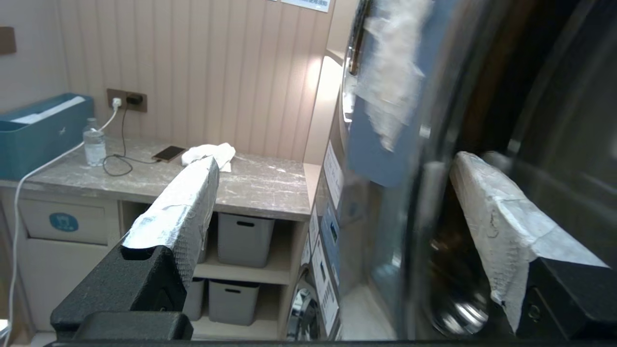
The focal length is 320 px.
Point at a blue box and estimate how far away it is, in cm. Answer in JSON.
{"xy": [38, 132], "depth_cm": 113.6}
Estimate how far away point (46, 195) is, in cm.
115.0
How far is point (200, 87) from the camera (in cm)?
147.5
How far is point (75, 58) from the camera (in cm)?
137.2
